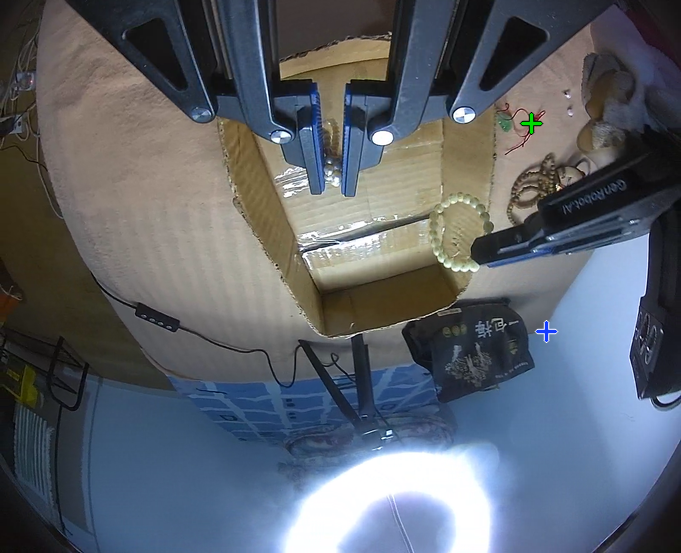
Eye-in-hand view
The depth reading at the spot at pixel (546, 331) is 562 millimeters.
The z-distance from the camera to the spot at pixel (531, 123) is 201 millimeters.
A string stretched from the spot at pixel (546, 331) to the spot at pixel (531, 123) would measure 649 millimeters.
